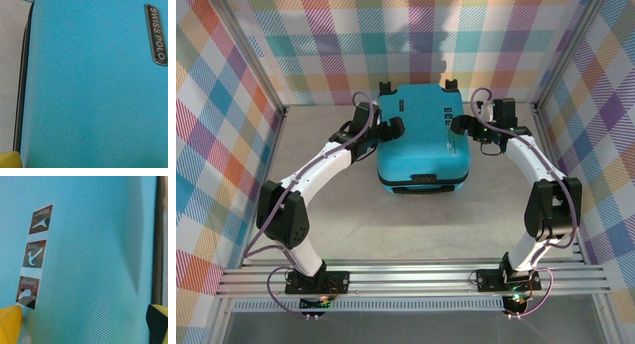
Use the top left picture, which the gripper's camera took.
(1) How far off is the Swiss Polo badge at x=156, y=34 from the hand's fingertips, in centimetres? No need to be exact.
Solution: Around 11 centimeters
